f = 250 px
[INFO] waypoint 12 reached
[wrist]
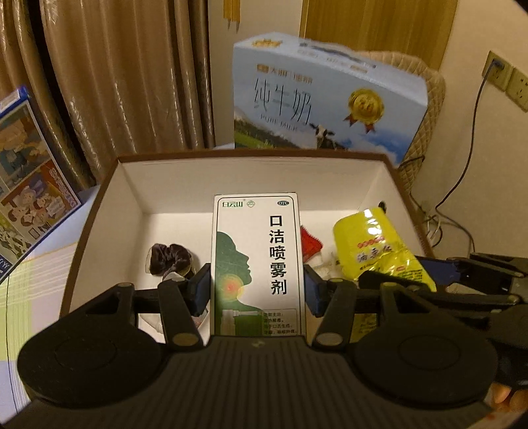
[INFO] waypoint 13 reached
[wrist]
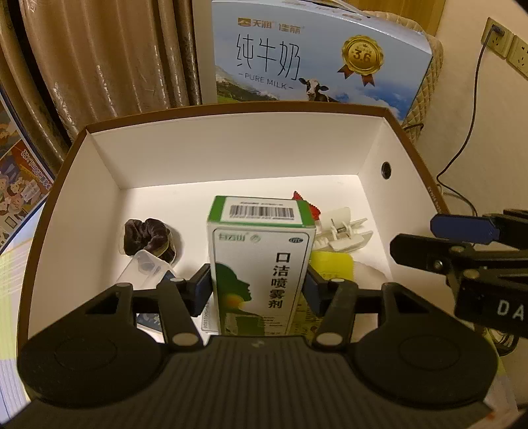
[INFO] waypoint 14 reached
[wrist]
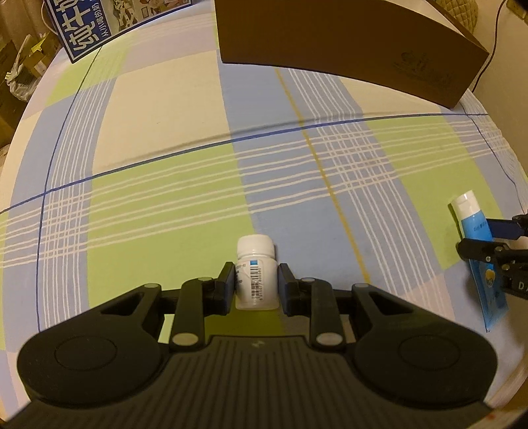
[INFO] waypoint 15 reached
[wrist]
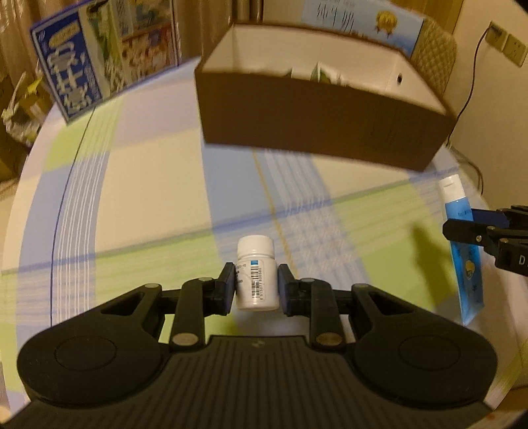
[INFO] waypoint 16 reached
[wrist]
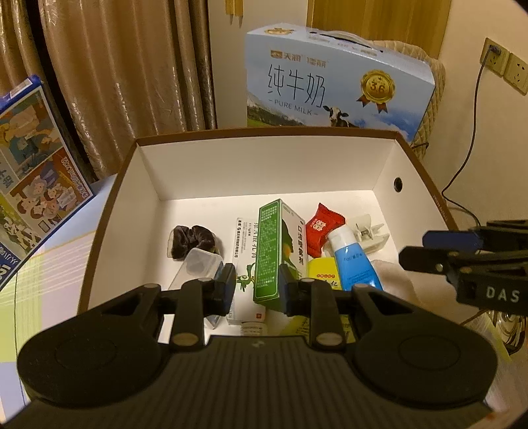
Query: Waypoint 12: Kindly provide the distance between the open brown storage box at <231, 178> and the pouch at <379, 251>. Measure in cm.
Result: They're about 20.1 cm apart.
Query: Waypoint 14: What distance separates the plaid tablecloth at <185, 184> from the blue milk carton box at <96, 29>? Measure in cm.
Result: They're about 39.9 cm apart.
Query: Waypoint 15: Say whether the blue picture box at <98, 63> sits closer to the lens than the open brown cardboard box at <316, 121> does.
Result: no
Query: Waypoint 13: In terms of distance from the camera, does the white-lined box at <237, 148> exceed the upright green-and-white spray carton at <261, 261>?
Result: yes
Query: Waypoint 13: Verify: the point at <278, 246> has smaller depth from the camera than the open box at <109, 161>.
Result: yes
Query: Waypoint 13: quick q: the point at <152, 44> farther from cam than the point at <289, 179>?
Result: yes
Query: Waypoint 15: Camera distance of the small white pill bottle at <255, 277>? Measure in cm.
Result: 14.0 cm or so.
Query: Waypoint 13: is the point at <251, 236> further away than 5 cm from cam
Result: yes
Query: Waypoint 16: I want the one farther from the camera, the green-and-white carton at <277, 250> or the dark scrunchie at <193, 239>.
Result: That's the dark scrunchie.
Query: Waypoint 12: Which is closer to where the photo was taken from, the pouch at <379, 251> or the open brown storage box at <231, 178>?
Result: The pouch is closer to the camera.
